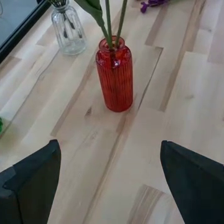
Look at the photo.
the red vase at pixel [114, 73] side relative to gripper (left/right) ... right
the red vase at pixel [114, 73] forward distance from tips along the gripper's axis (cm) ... 19
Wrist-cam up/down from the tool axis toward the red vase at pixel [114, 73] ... up
